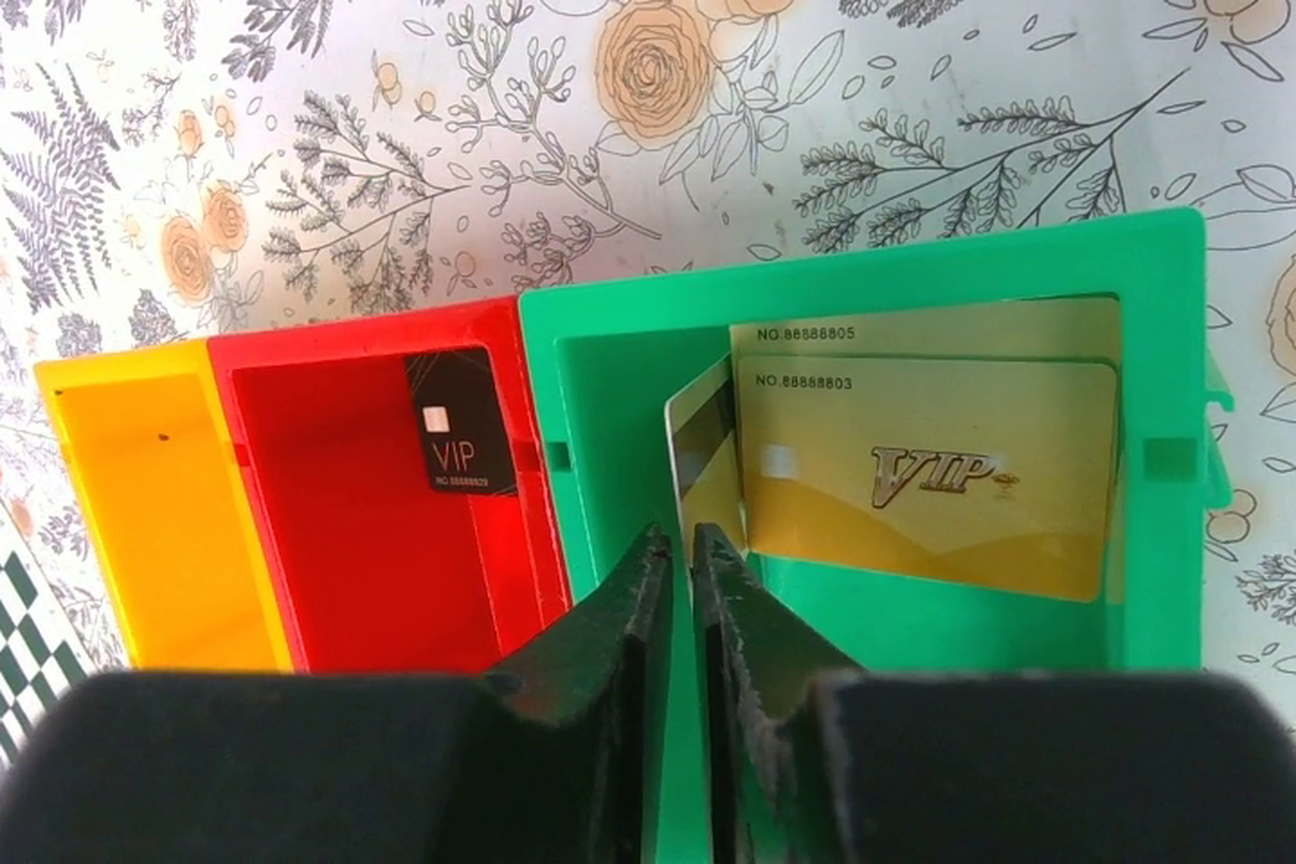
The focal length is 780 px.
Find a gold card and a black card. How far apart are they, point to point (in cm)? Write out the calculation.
Gold card: at (929, 463), depth: about 18.2 cm
Black card: at (463, 436), depth: about 26.1 cm
Offset across the image: about 13.2 cm
Depth offset = 26.1 - 18.2 = 7.9 cm
Distance = sqrt(offset across the image^2 + depth offset^2) = sqrt(13.2^2 + 7.9^2) = 15.4 cm
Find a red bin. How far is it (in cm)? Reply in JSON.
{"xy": [378, 409], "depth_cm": 25.9}
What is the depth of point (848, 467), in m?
0.191
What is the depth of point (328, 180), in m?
0.295
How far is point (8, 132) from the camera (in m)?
0.403
